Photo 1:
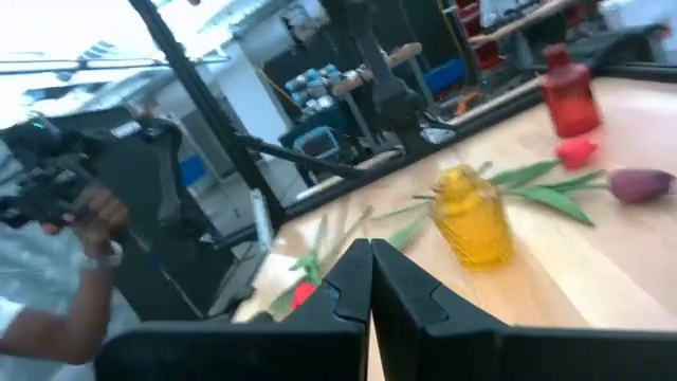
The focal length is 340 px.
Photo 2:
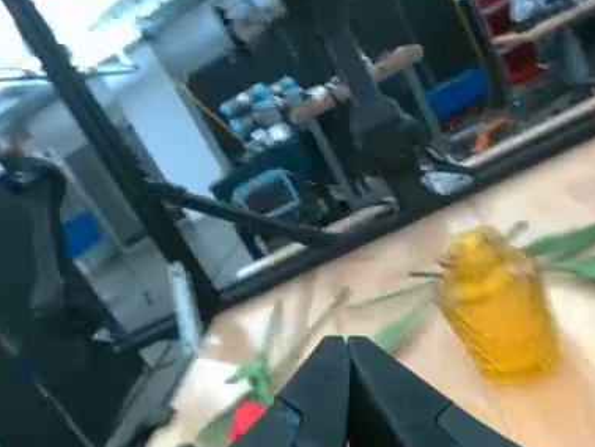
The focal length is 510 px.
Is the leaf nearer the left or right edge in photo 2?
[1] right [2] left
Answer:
1
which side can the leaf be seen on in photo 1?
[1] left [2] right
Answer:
2
